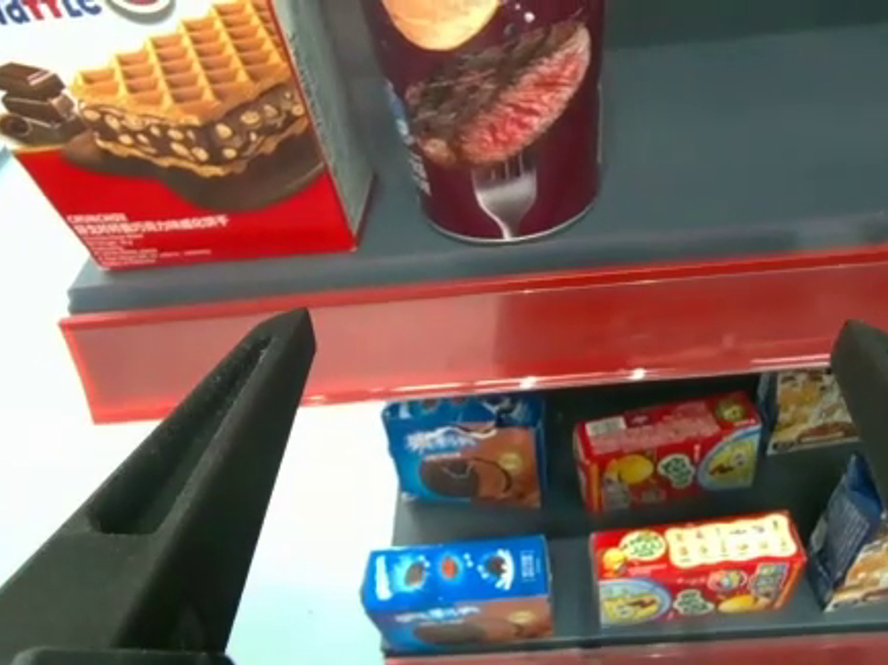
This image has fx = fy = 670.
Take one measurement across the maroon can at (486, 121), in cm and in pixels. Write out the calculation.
True span ≈ 6.2 cm
Opposite edges: (395, 121), (598, 121)
Apparent span = 598 - 395 = 203 px
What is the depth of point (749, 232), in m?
0.218
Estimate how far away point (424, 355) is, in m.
0.230
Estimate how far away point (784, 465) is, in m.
0.525
